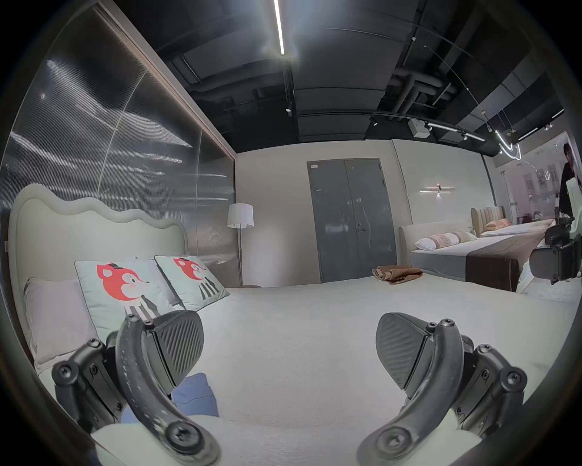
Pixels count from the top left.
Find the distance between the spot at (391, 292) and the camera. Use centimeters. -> 77.6 cm
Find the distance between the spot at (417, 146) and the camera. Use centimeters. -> 283.8 cm
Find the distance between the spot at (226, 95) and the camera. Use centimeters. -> 231.7 cm
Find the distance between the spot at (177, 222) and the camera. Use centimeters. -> 138.5 cm
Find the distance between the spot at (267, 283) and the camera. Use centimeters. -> 288.4 cm
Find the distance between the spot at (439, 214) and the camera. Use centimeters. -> 269.3 cm
